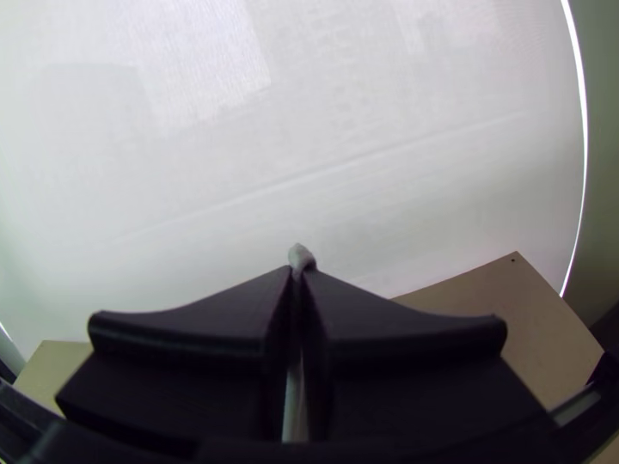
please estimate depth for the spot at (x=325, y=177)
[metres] 0.400
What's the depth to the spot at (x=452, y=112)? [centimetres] 36.3
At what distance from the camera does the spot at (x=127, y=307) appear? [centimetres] 50.4
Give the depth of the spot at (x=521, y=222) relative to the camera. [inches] 17.7
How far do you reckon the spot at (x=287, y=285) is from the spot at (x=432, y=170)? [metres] 0.382
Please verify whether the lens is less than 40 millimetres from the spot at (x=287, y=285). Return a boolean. false
